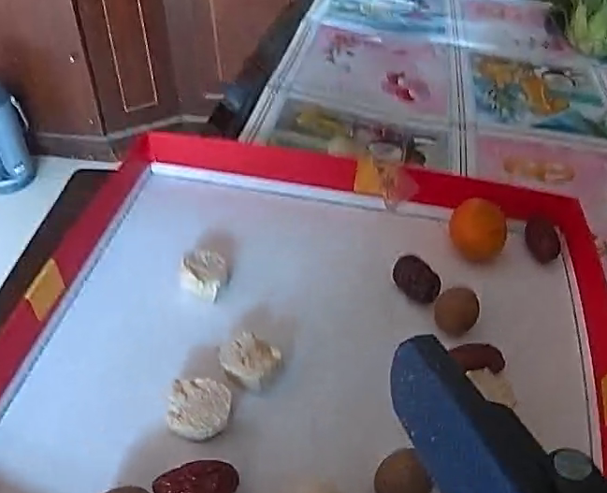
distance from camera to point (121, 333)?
24.8 cm
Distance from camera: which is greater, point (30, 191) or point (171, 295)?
point (30, 191)
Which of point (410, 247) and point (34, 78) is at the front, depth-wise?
point (410, 247)
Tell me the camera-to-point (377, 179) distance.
31.4 cm
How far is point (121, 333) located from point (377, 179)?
15.8 cm
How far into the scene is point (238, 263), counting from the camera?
28.7 cm
